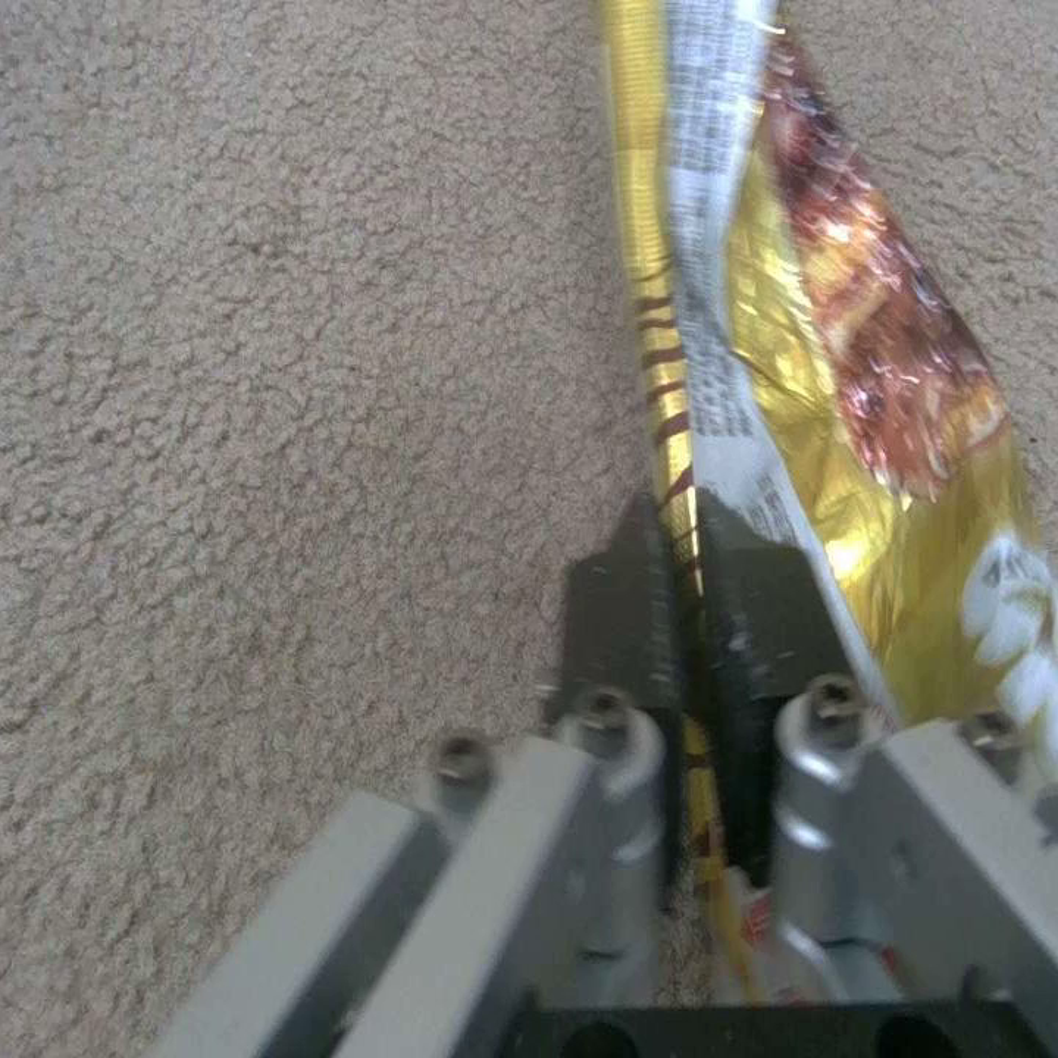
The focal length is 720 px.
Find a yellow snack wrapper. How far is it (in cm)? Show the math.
Location: (825, 394)
Endpoints: (655, 479), (977, 341)
Size in the image = sqrt((977 - 655)^2 + (479 - 341)^2) = 350 px
Physical size ≈ 6.9 cm
Depth = focal length * physical size / size in the image = 720 * 6.9 / 350 = 14.2 cm
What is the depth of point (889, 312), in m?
0.144
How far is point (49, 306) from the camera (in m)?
0.142
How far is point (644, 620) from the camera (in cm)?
10.6
